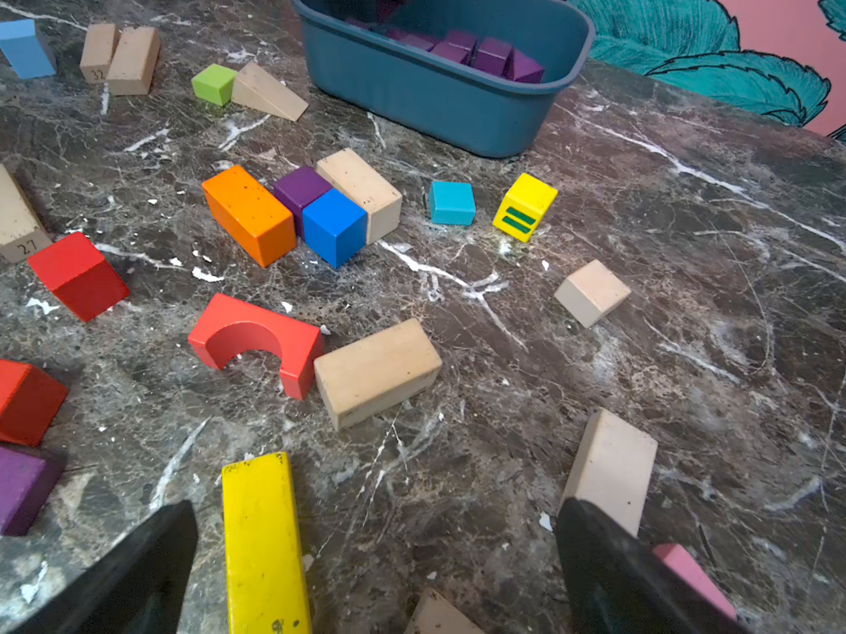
### Advising a photographer using on-camera flash on two matching objects: which risks being underexposed, the yellow block near (263, 539) or the cube near (300, 187)?
the cube

### From which side should air be blown at the red arch to move it toward the photo's middle, left or right?
left

### Should the gripper head right in the camera's view if it wants to get sideways closer to the cube near (300, 187)?
no

### Turn this picture through a full turn: is the red arch then on the left or right of it?
left

### If you faced the camera, which of your ears, right or left, would be nearer to the yellow block near (263, 539)?
right

### Trimming the image from the top edge downward, which of the cube near (300, 187) or the wooden bar stays visible longer?
the wooden bar

